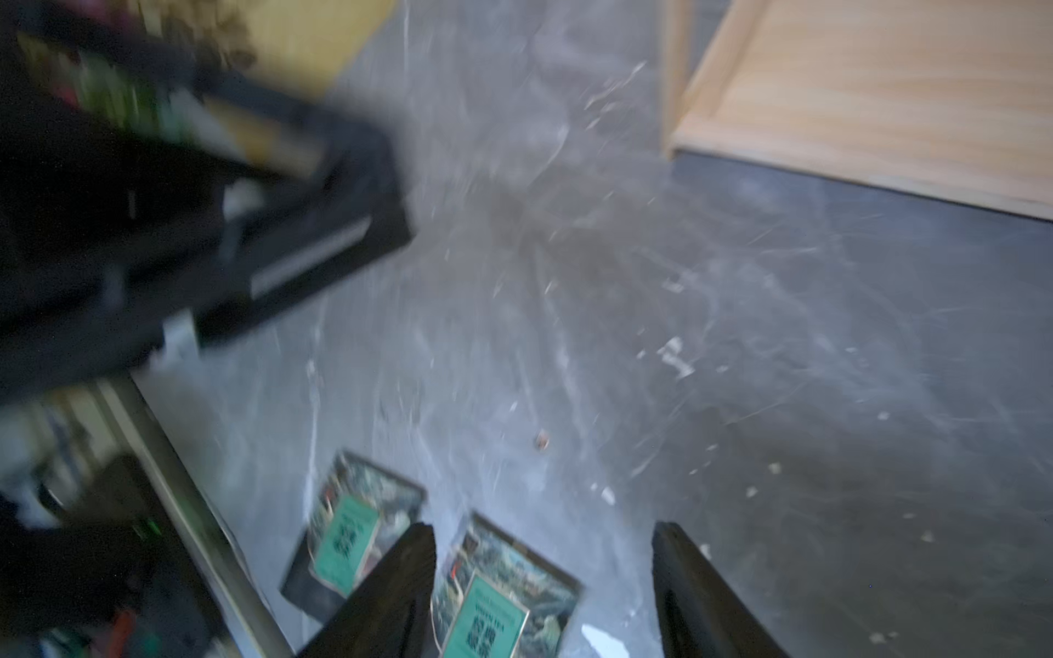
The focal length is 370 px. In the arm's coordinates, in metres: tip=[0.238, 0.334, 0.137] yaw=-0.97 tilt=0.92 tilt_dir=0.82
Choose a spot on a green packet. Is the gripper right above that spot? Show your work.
Green packet: at (367, 508)
Where the gripper would land: (601, 526)
Error right in the image ≈ -0.160 m
Error up in the image ≈ 0.007 m
Image right, in the arm's axes = (cos(yaw), sin(yaw)) = (cos(-0.97), sin(-0.97)) = (0.565, -0.825)
Image up, in the arm's axes = (-sin(yaw), cos(yaw)) = (0.825, 0.565)
Move = error right · image right + error up · image up = -0.160 · (0.565, -0.825) + 0.007 · (0.825, 0.565) = (-0.085, 0.136) m
Target = tip + move = (0.238, 0.334) + (-0.085, 0.136) = (0.153, 0.470) m
Distance to move = √((-0.085)² + 0.136²) = 0.160 m
Lined up (within 0.02 m)? 0.160 ≥ 0.02, so no
